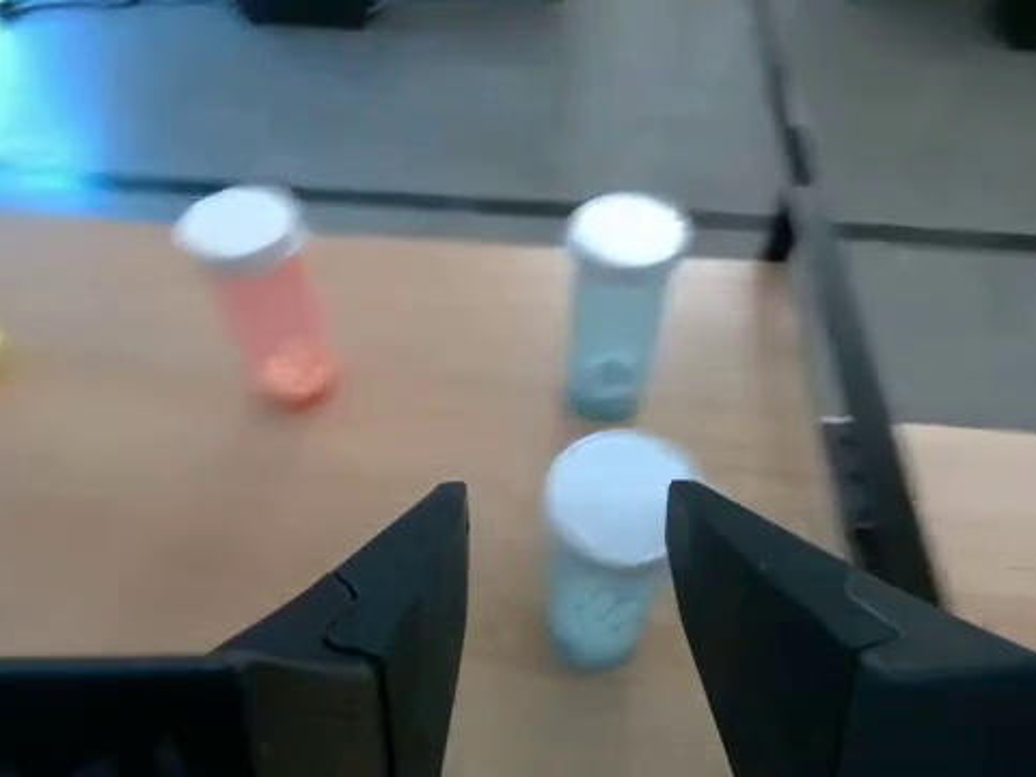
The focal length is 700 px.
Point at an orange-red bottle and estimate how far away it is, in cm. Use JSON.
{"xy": [242, 229], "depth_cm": 16.2}
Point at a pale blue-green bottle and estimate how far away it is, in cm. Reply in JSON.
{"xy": [631, 229], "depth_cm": 16.4}
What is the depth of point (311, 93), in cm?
226.6
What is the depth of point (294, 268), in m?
0.171
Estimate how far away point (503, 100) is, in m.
2.242
